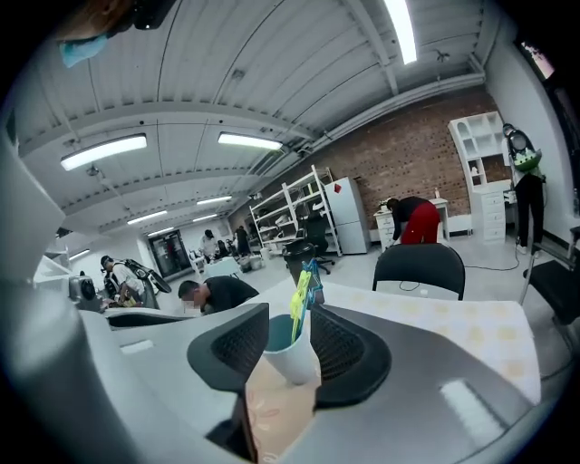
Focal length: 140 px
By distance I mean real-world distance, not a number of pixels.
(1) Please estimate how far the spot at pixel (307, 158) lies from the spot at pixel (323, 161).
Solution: Roughly 0.50 metres.
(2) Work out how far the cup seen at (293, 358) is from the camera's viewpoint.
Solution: Around 0.15 metres.
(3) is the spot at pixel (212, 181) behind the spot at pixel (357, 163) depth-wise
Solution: Yes.
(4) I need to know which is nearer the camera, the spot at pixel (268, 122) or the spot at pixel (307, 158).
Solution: The spot at pixel (268, 122) is in front.
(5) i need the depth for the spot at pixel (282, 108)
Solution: Depth: 1.77 metres.
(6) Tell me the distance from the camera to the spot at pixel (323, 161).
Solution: The depth is 2.99 metres.
